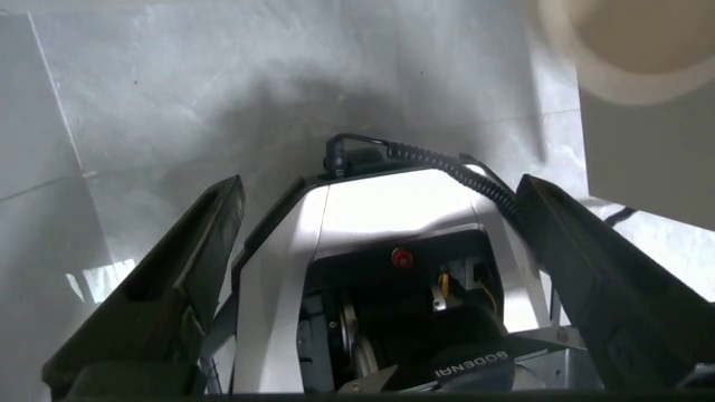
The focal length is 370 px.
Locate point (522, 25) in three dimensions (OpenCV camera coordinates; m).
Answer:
(0.313, -0.337, 0.675)

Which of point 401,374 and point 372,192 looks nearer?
point 401,374

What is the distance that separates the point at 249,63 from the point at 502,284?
51.8 cm

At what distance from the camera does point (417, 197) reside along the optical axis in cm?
46.7

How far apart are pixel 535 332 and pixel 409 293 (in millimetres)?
193

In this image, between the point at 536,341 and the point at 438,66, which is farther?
the point at 438,66

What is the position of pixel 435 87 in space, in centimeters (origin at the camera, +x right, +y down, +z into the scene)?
(14.8, -21.8, 67.5)

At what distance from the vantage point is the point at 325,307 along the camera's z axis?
0.521 meters

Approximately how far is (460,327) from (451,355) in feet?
0.238

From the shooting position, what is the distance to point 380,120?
670mm

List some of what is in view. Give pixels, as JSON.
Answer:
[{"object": "cream bowl", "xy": [631, 45]}]

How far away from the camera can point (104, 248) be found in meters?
0.622

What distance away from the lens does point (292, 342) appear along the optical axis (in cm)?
50.8

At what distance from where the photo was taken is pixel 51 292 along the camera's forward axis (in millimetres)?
475

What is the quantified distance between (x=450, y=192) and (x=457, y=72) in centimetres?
31.7

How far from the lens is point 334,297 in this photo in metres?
0.520

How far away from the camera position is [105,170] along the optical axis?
0.587 metres
